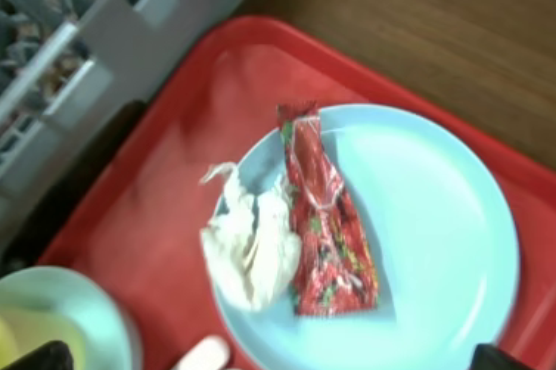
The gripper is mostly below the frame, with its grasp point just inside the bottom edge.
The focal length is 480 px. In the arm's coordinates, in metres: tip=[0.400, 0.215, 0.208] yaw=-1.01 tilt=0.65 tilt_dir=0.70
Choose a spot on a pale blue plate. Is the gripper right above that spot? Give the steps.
Pale blue plate: pixel (373, 360)
Going straight down, the gripper lands at: (305, 317)
Error right in the picture ≈ 0.041 m
Error up in the picture ≈ -0.025 m
Picture right, in the arm's axes = (cos(yaw), sin(yaw)) = (cos(-1.01), sin(-1.01)) = (0.532, -0.847)
Picture up, in the arm's axes = (-sin(yaw), cos(yaw)) = (0.847, 0.532)
Move = error right × picture right + error up × picture up = 0.041 × (0.532, -0.847) + (-0.025) × (0.847, 0.532) = (0.001, -0.048) m
Target = tip + move = (0.400, 0.215) + (0.001, -0.048) = (0.401, 0.167) m
Length of the move = √(0.001² + (-0.048)²) = 0.048 m
Lined up (within 0.02 m)? 0.048 ≥ 0.02, so no
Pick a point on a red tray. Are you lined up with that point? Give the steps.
Red tray: pixel (255, 65)
Going straight down, the gripper lands at: (305, 317)
Error right in the picture ≈ -0.034 m
Error up in the picture ≈ 0.176 m
Picture right, in the arm's axes = (cos(yaw), sin(yaw)) = (cos(-1.01), sin(-1.01)) = (0.532, -0.847)
Picture up, in the arm's axes = (-sin(yaw), cos(yaw)) = (0.847, 0.532)
Move = error right × picture right + error up × picture up = -0.034 × (0.532, -0.847) + 0.176 × (0.847, 0.532) = (0.131, 0.122) m
Target = tip + move = (0.400, 0.215) + (0.131, 0.122) = (0.531, 0.337) m
Length of the move = √(0.131² + 0.122²) = 0.179 m
Lined up (within 0.02 m)? 0.179 ≥ 0.02, so no
